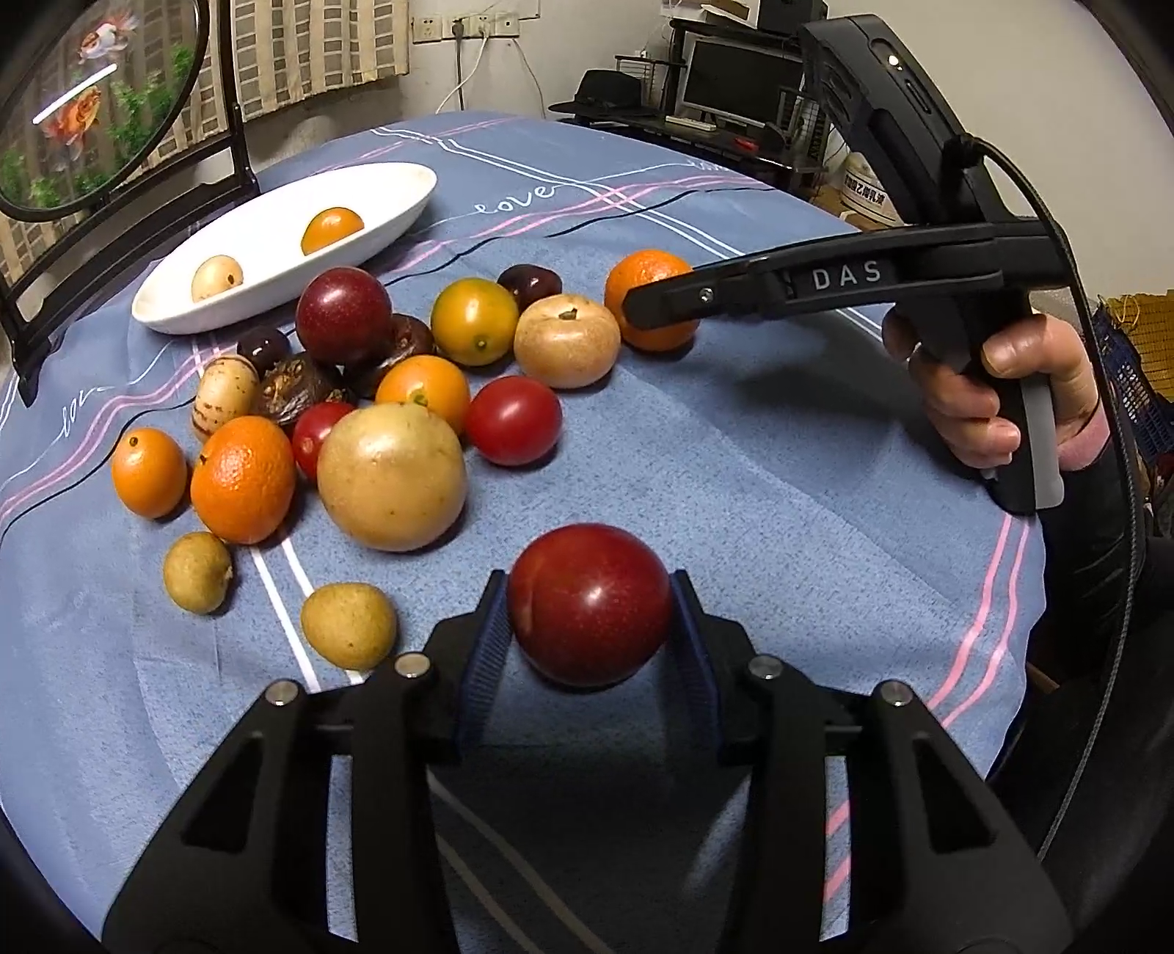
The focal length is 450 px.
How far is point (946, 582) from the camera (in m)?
0.120
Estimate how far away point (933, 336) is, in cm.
12.8
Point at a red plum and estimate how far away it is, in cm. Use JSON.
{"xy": [591, 604], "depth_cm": 9.5}
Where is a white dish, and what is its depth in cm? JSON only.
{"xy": [221, 309], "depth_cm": 17.3}
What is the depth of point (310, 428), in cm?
13.2
